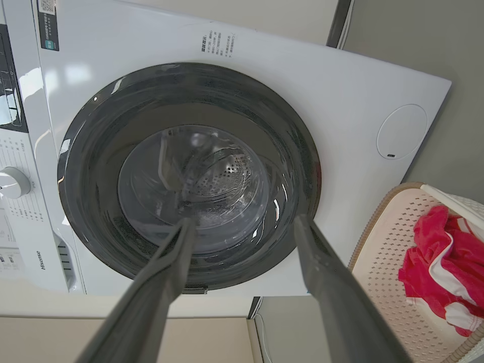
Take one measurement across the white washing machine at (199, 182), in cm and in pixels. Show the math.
Physical size: about 56.5 cm
Endpoints: (199, 293), (201, 19)
Size in pixels = sqrt((201 - 199)^2 + (293 - 19)^2) = 274 px
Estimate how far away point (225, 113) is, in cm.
45.0
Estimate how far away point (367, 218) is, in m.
0.628
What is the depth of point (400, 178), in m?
0.583
